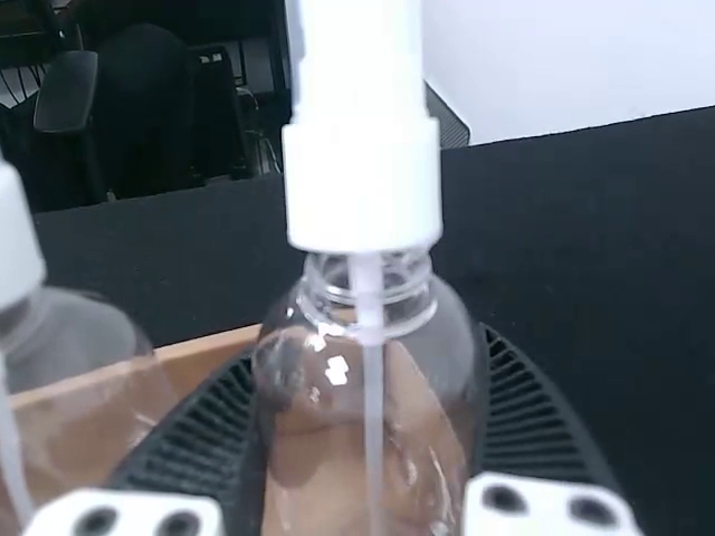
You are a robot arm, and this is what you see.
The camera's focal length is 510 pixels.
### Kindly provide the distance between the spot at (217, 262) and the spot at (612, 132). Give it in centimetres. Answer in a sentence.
As the crow flies, the spot at (217, 262) to the spot at (612, 132) is 25.6 cm.

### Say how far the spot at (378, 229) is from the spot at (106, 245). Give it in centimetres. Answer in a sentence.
A straight line from the spot at (378, 229) to the spot at (106, 245) would be 21.7 cm long.

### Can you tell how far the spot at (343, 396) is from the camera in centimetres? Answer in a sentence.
The distance from the camera to the spot at (343, 396) is 9.7 cm.

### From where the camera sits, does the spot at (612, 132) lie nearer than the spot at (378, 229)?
No.

